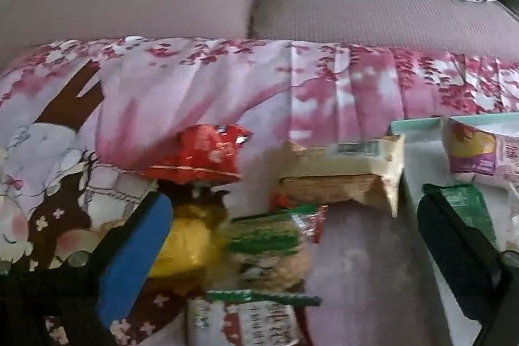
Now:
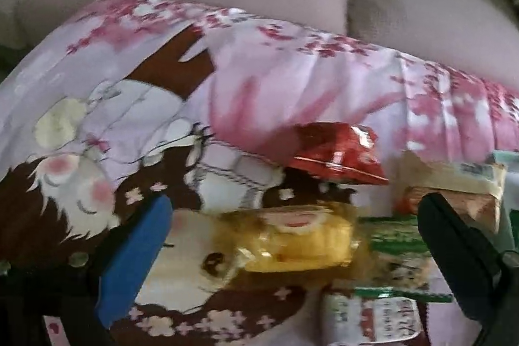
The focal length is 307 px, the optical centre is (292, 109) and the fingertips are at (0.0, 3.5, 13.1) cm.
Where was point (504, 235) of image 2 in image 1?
[413, 217]
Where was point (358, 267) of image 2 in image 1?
[213, 270]
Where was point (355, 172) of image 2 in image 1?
[206, 172]
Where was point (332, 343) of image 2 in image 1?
out of view
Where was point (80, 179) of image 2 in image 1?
[4, 216]
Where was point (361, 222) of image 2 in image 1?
[231, 223]
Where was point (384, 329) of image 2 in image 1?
[253, 336]
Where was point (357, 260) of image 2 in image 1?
[210, 263]
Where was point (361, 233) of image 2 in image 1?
[223, 234]
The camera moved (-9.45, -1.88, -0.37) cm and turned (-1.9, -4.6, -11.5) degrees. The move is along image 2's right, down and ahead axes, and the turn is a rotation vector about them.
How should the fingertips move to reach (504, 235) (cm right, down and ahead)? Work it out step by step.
Same point in image 1: (413, 217)
Lens distortion: too large to triangulate
Depth ≈ 19.9 cm
Right of the camera ≈ 18.1 cm
Down from the camera ≈ 10.7 cm
From the fingertips = (right, down, depth) − fingertips = (18.1, 10.7, 19.9) − (0.0, 3.5, 13.1) = (18.1, 7.2, 6.8) cm
Between the fingers? no
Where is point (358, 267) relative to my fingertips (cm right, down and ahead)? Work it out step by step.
Same point in image 1: (213, 270)
Lens distortion: too large to triangulate
Depth ≈ 17.4 cm
Right of the camera ≈ 4.2 cm
Down from the camera ≈ 10.1 cm
From the fingertips = (right, down, depth) − fingertips = (4.2, 10.1, 17.4) − (0.0, 3.5, 13.1) = (4.2, 6.6, 4.3) cm
Between the fingers? no
